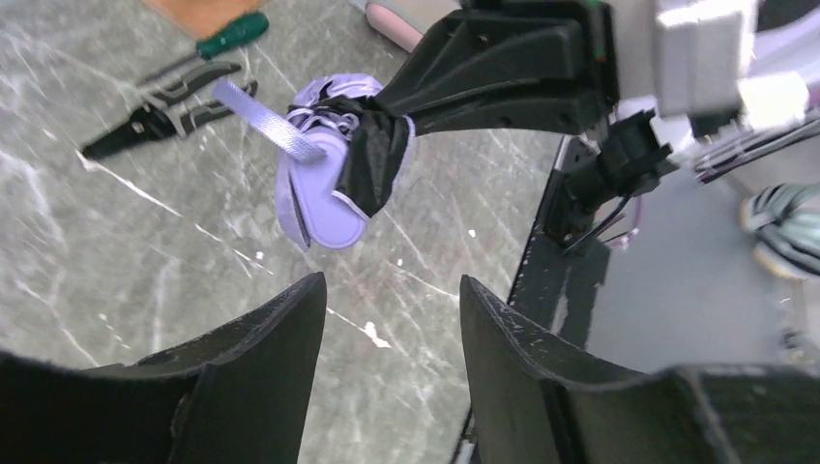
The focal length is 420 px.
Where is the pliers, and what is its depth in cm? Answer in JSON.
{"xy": [152, 126], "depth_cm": 38.5}
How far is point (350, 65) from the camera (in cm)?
52.4
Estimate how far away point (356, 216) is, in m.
0.18
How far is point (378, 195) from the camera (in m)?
0.19
